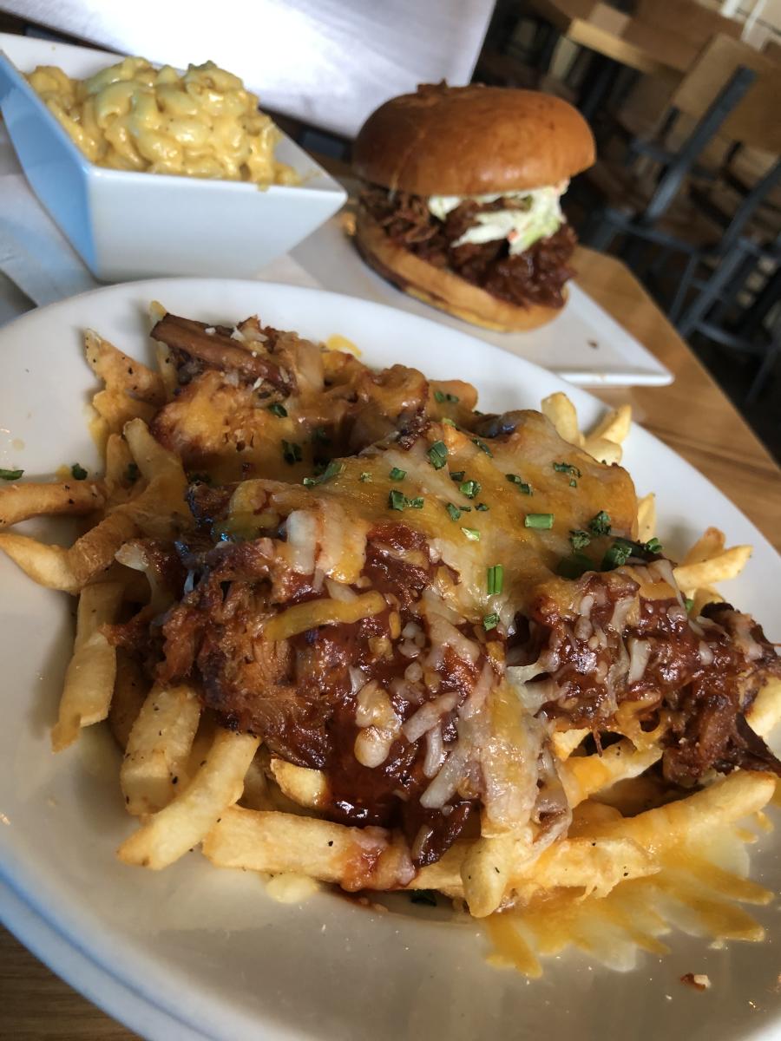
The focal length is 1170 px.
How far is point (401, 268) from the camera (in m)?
0.526
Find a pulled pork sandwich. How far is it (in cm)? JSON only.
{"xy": [472, 199], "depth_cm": 53.8}
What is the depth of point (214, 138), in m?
0.409
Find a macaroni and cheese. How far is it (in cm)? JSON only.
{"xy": [167, 120], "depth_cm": 40.0}
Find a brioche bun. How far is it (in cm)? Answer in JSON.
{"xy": [472, 140], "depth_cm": 52.4}
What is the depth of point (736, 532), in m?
0.418
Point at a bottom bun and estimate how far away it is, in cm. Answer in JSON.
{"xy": [443, 283], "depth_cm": 52.5}
